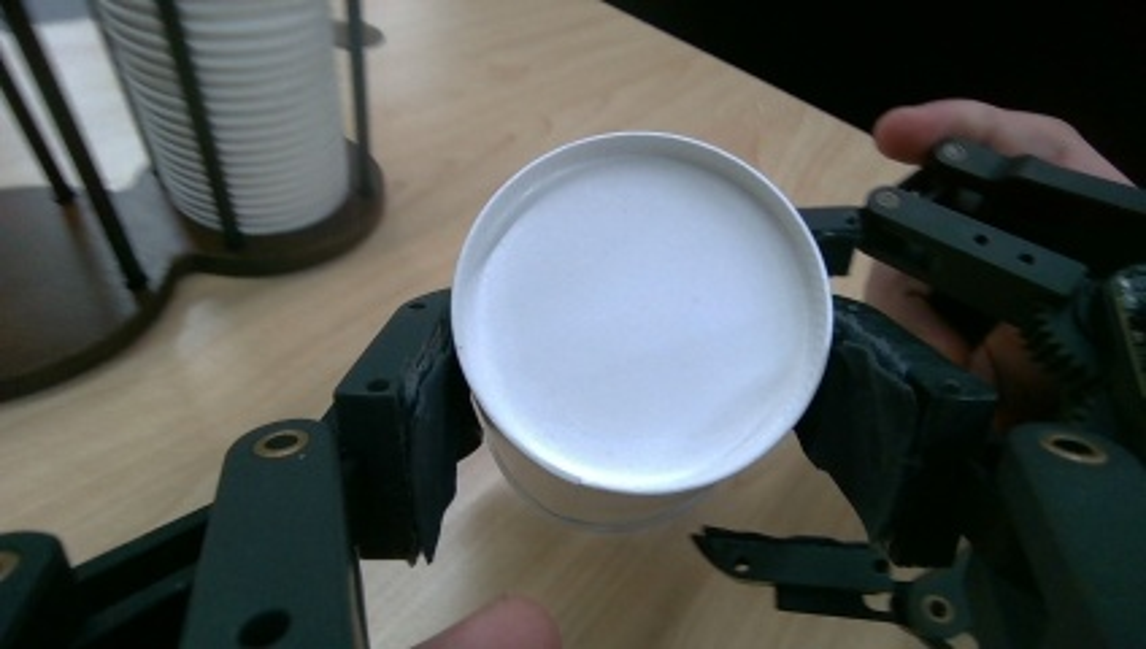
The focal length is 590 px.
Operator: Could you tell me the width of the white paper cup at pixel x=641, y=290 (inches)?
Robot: 2.3 inches.
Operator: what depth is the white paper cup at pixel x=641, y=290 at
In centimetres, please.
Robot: 9.2 centimetres.
